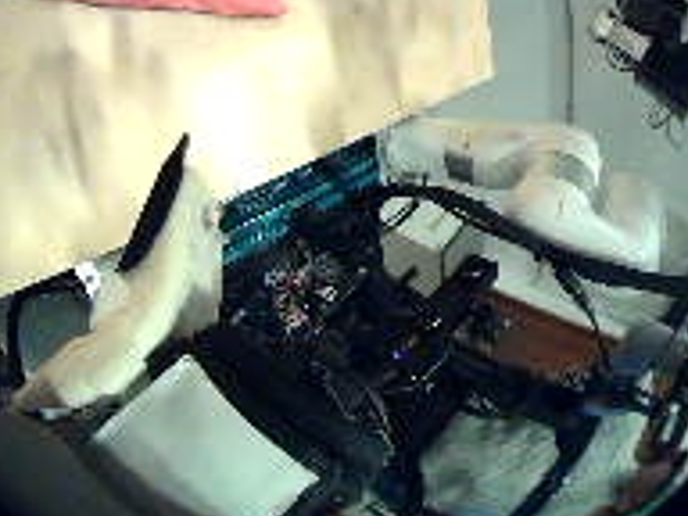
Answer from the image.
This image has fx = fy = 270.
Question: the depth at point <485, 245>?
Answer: Looks like 1.496m.

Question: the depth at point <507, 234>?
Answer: Looks like 0.250m.

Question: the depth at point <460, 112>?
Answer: Looks like 1.064m.

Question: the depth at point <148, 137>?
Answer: Looks like 0.192m.

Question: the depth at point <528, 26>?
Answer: Looks like 0.611m.

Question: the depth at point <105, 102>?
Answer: Looks like 0.152m.

